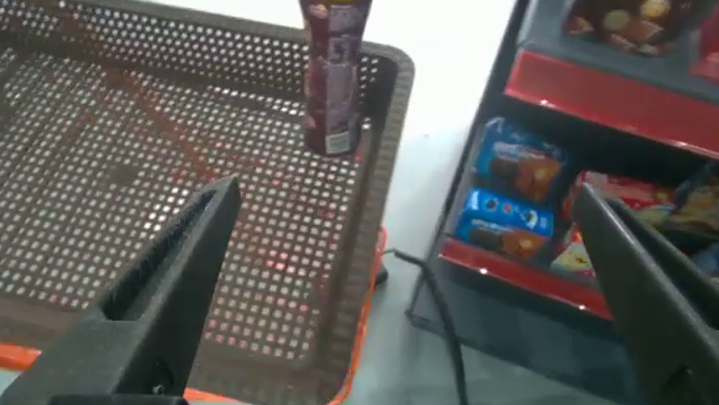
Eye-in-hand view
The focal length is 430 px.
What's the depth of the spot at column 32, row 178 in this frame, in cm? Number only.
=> 45.2
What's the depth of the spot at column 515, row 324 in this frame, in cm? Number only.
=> 110.5
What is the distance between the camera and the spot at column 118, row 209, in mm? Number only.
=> 437
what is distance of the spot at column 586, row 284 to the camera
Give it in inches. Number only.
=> 28.8
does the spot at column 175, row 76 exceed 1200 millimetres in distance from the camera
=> No
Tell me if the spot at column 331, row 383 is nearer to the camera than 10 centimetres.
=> No
